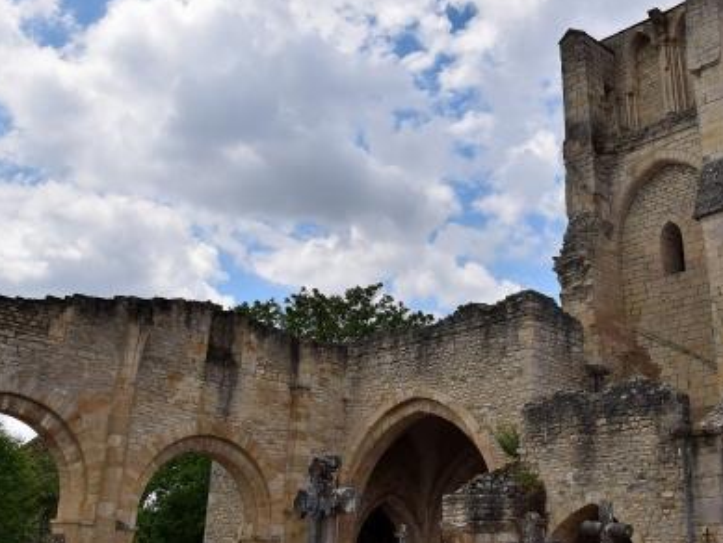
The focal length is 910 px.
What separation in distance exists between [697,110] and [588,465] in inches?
259

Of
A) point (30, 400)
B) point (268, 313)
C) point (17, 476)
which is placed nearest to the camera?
point (30, 400)

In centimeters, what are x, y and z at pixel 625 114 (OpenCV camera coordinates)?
(496, -295, 1675)

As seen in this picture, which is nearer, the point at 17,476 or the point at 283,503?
the point at 283,503

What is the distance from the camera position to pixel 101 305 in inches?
516

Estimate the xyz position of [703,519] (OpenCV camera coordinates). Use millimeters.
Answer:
(3601, 2614, 9431)

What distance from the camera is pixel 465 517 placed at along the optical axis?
11383 millimetres

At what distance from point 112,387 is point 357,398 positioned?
4.30m

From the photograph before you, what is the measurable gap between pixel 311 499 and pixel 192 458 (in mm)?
15347

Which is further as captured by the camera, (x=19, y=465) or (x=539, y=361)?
(x=19, y=465)

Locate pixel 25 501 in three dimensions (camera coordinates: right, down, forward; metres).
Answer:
(-7.45, 5.09, 20.60)

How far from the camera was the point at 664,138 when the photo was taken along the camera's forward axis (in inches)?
614

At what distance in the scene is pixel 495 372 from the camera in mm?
13414

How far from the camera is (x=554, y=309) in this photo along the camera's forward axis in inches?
544

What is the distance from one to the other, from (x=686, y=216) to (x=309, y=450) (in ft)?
24.3

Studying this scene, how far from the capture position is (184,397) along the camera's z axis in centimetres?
1353

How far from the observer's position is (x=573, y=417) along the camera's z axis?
36.5 ft

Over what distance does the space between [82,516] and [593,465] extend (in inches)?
259

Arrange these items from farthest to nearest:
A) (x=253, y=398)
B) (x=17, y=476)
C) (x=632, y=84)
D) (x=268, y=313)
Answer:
(x=268, y=313) → (x=17, y=476) → (x=632, y=84) → (x=253, y=398)

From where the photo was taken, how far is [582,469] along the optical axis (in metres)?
10.9

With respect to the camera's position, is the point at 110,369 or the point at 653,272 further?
the point at 653,272

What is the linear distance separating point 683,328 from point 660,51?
5382mm

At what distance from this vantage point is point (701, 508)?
31.1ft
